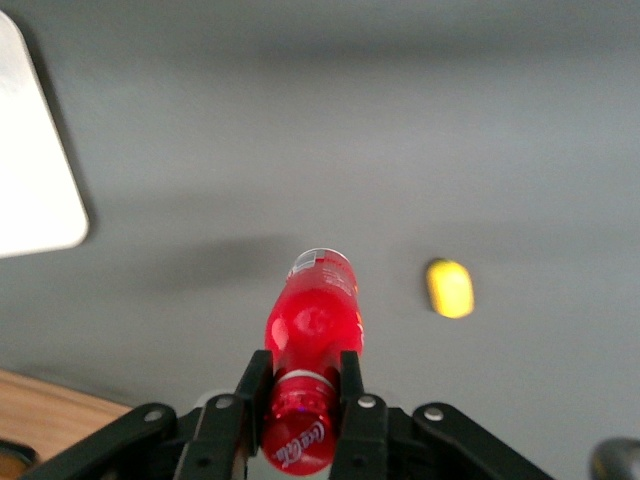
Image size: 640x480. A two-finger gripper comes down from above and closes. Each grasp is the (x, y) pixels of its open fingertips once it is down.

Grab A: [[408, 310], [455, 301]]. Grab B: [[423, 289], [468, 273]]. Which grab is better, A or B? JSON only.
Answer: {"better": "B", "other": "finger_hits_object"}

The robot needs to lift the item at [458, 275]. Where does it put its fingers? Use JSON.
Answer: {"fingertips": [[422, 291], [469, 281]]}

